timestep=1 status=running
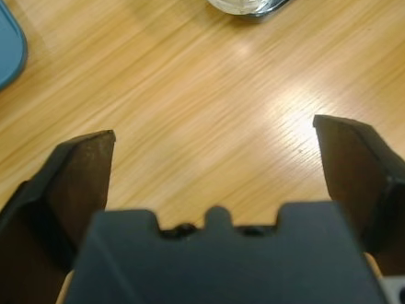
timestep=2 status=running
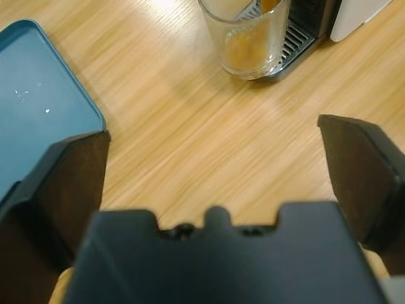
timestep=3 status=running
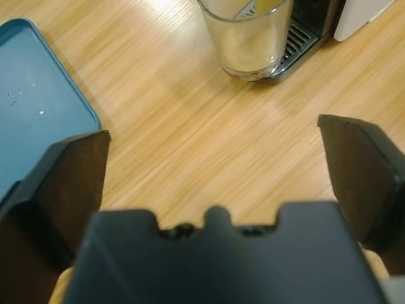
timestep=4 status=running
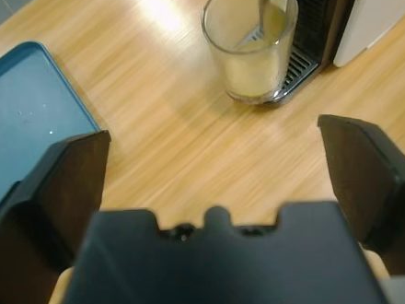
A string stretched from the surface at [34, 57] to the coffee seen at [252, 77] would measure 32.1 cm.
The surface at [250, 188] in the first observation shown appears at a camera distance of 23.3 cm.
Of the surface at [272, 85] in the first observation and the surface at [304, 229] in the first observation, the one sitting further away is the surface at [272, 85] in the first observation.
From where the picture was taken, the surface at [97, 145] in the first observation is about 10.9 cm away.
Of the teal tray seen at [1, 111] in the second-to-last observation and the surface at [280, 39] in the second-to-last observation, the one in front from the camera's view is the surface at [280, 39] in the second-to-last observation.
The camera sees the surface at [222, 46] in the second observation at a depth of 22.9 cm.
